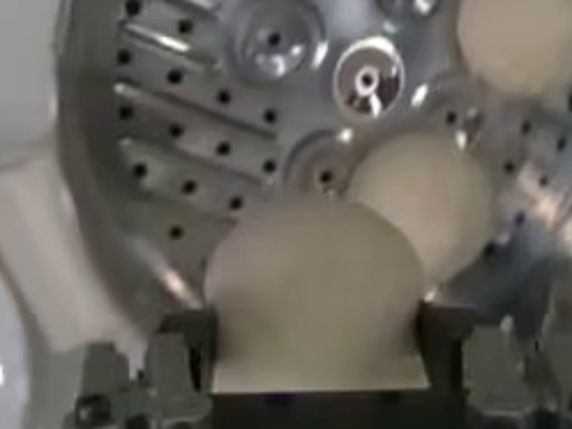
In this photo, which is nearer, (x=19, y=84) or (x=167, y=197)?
(x=167, y=197)

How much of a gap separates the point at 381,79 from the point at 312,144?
0.154 ft

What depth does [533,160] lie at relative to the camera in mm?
405

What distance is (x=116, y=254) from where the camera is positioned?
32.1 cm

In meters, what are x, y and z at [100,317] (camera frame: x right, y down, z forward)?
(-0.077, 0.042, 0.323)

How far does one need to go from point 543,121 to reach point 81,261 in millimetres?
251

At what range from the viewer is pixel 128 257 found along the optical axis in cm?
34.4

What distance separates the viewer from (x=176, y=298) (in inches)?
14.67

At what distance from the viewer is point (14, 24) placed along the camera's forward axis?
464 millimetres

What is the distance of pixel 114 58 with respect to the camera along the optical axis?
34.1cm

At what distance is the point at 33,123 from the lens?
1.585 feet

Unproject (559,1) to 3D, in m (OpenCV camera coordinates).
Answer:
(0.126, -0.098, 0.341)

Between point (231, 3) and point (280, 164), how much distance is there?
0.267 ft

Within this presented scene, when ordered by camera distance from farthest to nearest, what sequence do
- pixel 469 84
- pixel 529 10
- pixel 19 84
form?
pixel 19 84
pixel 469 84
pixel 529 10

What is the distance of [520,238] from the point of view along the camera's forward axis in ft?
1.332

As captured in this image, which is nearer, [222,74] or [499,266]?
[222,74]

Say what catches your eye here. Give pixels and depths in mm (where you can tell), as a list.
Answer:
- held baozi [314, 284]
- tray [250, 21]: 350 mm

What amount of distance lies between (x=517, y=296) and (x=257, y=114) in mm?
162
